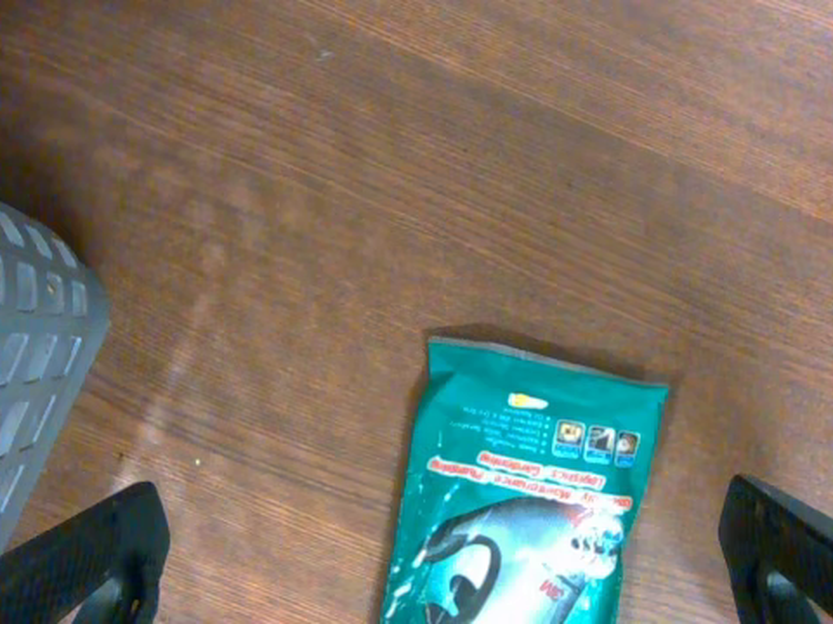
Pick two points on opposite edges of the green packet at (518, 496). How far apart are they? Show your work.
Real size ≈ 12.8 cm
Edge pixels: (406, 476), (633, 518)
Size in the image = sqrt((633 - 406)^2 + (518 - 476)^2) = 231 px
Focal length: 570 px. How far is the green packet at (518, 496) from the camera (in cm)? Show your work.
Distance from the camera = focal length * real size / size in the image = 570 * 12.8 / 231 = 31.6 cm
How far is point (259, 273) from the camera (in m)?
0.336
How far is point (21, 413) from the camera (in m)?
0.255
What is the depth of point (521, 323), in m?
0.341
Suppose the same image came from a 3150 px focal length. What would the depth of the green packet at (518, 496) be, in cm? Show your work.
Distance from the camera = focal length * real size / size in the image = 3150 * 12.8 / 231 = 174.5 cm
